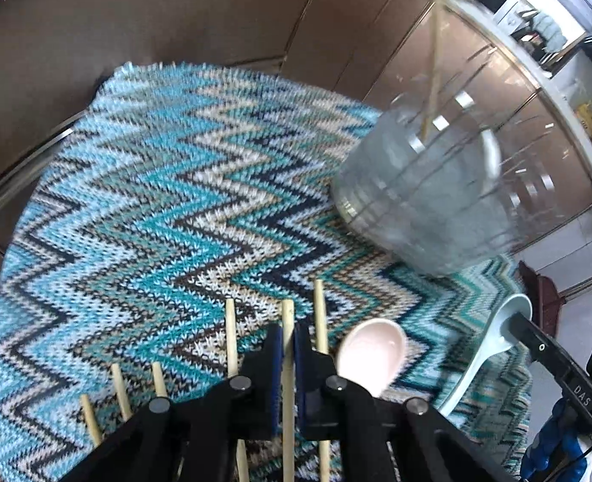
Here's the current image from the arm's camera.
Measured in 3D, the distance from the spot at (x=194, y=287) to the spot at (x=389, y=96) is 101.0 cm.
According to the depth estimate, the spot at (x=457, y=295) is 22.0 cm from the camera.
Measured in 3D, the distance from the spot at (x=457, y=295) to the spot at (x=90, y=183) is 33.0 cm.
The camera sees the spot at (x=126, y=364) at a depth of 11.0 cm.
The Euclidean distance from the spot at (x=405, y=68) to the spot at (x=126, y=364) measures 105.7 cm.
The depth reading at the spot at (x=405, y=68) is 74.1 cm.
